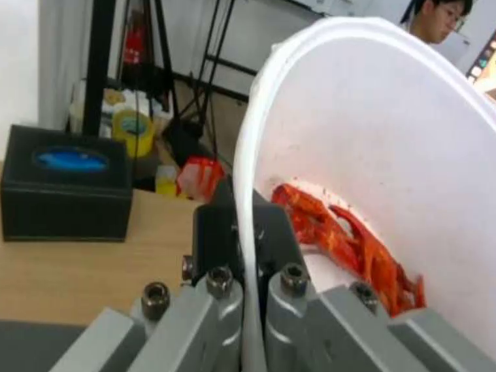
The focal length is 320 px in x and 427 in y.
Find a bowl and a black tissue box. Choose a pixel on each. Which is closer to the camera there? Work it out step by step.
Bowl: at (383, 127), depth ≈ 21.4 cm
Black tissue box: at (66, 191), depth ≈ 51.1 cm
Compare the depths: 21.4 < 51.1
Closer to the camera: bowl
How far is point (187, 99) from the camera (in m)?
2.784
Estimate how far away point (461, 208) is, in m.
0.209
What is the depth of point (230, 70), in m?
3.065
